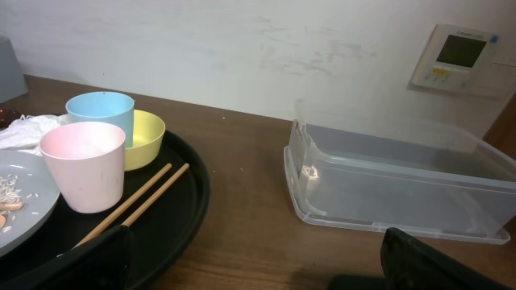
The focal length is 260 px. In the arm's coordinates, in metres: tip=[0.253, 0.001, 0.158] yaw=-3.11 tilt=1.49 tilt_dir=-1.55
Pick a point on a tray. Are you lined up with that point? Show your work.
Tray: at (164, 229)
Going straight down, the gripper lands: below the picture
Error right in the picture ≈ -0.076 m
Error up in the picture ≈ 0.139 m
Picture right, in the arm's axes = (cos(yaw), sin(yaw)) = (cos(-3.11), sin(-3.11)) = (-1.000, -0.032)
Picture up, in the arm's axes = (-sin(yaw), cos(yaw)) = (0.032, -1.000)
Move = error right × picture right + error up × picture up = -0.076 × (-1.000, -0.032) + 0.139 × (0.032, -1.000) = (0.080, -0.137) m
New position = tip + move = (0.253, 0.001) + (0.080, -0.137) = (0.333, -0.136) m
Distance to move = √(0.080² + (-0.137)²) = 0.159 m
Lined up (within 0.02 m)? 0.159 ≥ 0.02, so no
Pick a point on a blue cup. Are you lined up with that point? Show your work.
Blue cup: at (106, 107)
Going straight down, the gripper lands: below the picture
Error right in the picture ≈ -0.195 m
Error up in the picture ≈ 0.273 m
Picture right, in the arm's axes = (cos(yaw), sin(yaw)) = (cos(-3.11), sin(-3.11)) = (-1.000, -0.032)
Picture up, in the arm's axes = (-sin(yaw), cos(yaw)) = (0.032, -1.000)
Move = error right × picture right + error up × picture up = -0.195 × (-1.000, -0.032) + 0.273 × (0.032, -1.000) = (0.204, -0.267) m
New position = tip + move = (0.253, 0.001) + (0.204, -0.267) = (0.457, -0.266) m
Distance to move = √(0.204² + (-0.267)²) = 0.336 m
Lined up (within 0.02 m)? 0.336 ≥ 0.02, so no
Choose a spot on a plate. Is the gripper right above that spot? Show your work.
Plate: at (24, 165)
Going straight down, the gripper lands: below the picture
Error right in the picture ≈ -0.266 m
Error up in the picture ≈ 0.200 m
Picture right, in the arm's axes = (cos(yaw), sin(yaw)) = (cos(-3.11), sin(-3.11)) = (-1.000, -0.032)
Picture up, in the arm's axes = (-sin(yaw), cos(yaw)) = (0.032, -1.000)
Move = error right × picture right + error up × picture up = -0.266 × (-1.000, -0.032) + 0.200 × (0.032, -1.000) = (0.272, -0.191) m
New position = tip + move = (0.253, 0.001) + (0.272, -0.191) = (0.525, -0.190) m
Distance to move = √(0.272² + (-0.191)²) = 0.332 m
Lined up (within 0.02 m)? 0.332 ≥ 0.02, so no
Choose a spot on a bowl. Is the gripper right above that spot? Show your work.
Bowl: at (149, 124)
Going straight down, the gripper lands: below the picture
Error right in the picture ≈ -0.150 m
Error up in the picture ≈ 0.309 m
Picture right, in the arm's axes = (cos(yaw), sin(yaw)) = (cos(-3.11), sin(-3.11)) = (-1.000, -0.032)
Picture up, in the arm's axes = (-sin(yaw), cos(yaw)) = (0.032, -1.000)
Move = error right × picture right + error up × picture up = -0.150 × (-1.000, -0.032) + 0.309 × (0.032, -1.000) = (0.160, -0.304) m
New position = tip + move = (0.253, 0.001) + (0.160, -0.304) = (0.413, -0.303) m
Distance to move = √(0.160² + (-0.304)²) = 0.344 m
Lined up (within 0.02 m)? 0.344 ≥ 0.02, so no
